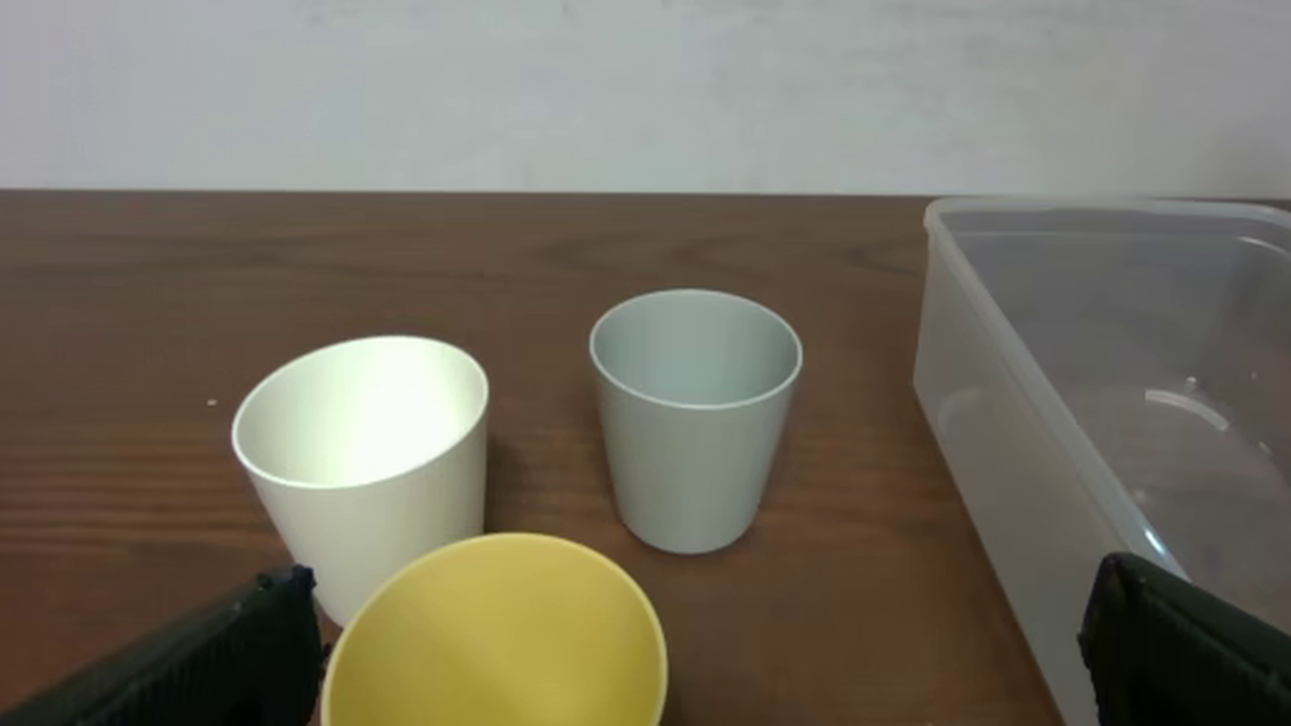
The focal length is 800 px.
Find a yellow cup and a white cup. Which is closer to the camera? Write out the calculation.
Yellow cup: at (497, 660), depth ~ 22.7 cm
White cup: at (694, 351), depth ~ 32.9 cm
Depths: 22.7 < 32.9
Answer: yellow cup
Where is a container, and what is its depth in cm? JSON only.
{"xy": [1193, 386], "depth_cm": 41.7}
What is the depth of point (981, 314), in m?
0.30
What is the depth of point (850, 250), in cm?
54.3
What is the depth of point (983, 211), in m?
0.37
